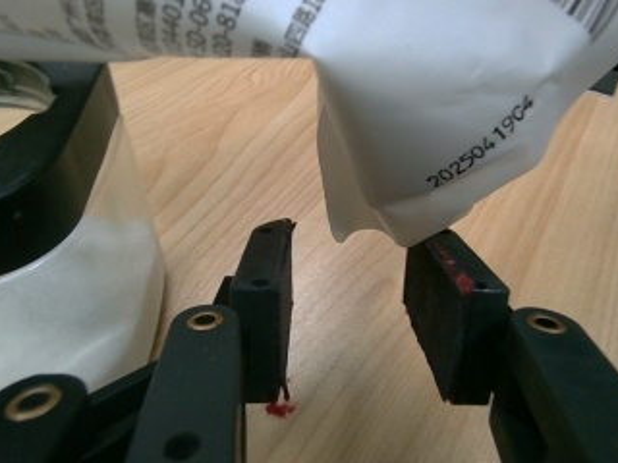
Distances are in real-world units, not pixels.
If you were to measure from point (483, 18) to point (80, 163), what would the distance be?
0.249 ft

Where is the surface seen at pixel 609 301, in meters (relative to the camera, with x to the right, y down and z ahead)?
(0.116, 0.027, 0.160)

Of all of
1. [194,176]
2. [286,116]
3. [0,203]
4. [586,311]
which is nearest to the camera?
[0,203]

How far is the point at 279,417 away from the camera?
0.123 m

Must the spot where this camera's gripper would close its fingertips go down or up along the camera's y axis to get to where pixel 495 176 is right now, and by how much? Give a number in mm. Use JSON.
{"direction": "up", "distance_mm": 17}

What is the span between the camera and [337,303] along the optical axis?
153mm

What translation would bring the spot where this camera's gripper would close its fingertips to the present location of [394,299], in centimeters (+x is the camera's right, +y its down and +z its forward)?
(2.2, 1.8, 4.2)

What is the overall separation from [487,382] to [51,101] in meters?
0.106

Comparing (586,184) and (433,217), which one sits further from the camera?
(586,184)

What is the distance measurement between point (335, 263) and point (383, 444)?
69 mm

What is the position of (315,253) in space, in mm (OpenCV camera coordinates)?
(3, 9, 170)

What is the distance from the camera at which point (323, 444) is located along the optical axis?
118mm

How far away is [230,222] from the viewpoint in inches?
7.13

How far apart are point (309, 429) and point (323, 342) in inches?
1.14

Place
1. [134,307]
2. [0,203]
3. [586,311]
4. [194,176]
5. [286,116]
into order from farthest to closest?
1. [286,116]
2. [194,176]
3. [586,311]
4. [134,307]
5. [0,203]

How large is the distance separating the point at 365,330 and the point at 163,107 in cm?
18.5

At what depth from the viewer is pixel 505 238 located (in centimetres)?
18.2

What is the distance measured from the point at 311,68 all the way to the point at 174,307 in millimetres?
214

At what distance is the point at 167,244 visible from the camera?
0.559 ft

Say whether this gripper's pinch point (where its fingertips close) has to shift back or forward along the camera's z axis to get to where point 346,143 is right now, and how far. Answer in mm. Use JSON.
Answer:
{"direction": "back", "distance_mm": 44}

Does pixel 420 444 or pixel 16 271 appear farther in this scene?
pixel 420 444

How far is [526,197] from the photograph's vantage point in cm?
20.4

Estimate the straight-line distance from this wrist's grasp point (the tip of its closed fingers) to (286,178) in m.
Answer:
0.100

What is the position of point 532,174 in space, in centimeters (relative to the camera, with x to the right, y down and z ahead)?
(11.7, -3.0, 21.8)

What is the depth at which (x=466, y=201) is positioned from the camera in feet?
0.244

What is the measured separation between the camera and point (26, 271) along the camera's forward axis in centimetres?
7.8
